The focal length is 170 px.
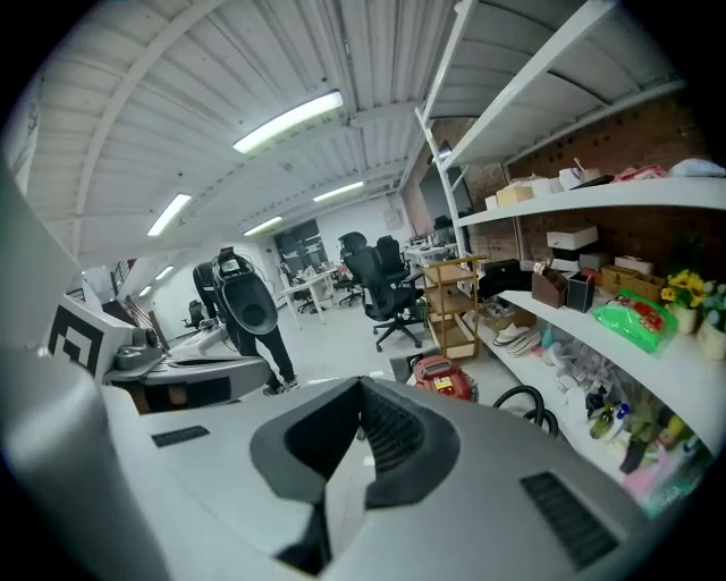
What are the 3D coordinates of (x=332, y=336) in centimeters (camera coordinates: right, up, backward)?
(-38.3, -60.0, -234.5)

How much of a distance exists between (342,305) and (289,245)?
8.750 ft

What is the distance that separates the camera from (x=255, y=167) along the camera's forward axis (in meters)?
1.989

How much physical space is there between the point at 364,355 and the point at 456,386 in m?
1.231

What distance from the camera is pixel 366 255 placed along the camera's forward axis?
4.528 feet

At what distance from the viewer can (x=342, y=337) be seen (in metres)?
2.245

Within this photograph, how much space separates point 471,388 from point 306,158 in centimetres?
367.5

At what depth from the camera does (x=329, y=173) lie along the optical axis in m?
3.357

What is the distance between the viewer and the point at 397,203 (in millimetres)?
4474

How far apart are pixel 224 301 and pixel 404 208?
4751 millimetres

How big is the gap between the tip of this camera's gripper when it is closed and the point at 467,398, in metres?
0.681

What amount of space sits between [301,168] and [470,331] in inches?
146.49

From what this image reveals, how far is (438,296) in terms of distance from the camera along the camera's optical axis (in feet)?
4.656

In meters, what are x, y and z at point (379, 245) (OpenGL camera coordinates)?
(0.364, 0.917, -3.235)

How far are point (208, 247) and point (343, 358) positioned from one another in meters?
4.486

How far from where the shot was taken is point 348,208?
4.575m

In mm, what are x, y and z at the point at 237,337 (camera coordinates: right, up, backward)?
(-950, -342, -1152)

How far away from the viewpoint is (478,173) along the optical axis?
1423 mm

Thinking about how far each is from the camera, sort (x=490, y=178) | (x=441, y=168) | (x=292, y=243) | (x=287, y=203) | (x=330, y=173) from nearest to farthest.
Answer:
1. (x=441, y=168)
2. (x=490, y=178)
3. (x=330, y=173)
4. (x=287, y=203)
5. (x=292, y=243)

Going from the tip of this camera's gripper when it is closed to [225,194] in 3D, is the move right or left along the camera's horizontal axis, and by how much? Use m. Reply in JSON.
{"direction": "left", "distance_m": 2.293}

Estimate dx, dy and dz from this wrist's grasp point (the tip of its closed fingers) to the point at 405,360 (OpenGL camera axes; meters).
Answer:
(0.246, -0.303, -0.762)

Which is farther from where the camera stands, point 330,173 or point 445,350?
point 330,173

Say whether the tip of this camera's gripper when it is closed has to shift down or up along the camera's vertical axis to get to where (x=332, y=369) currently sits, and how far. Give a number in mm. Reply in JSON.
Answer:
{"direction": "down", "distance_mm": 701}

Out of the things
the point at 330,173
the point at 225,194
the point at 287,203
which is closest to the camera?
the point at 225,194

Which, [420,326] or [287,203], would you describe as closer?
[420,326]

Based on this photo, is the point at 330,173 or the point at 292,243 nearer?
the point at 330,173

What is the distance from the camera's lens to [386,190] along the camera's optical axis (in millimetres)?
4391
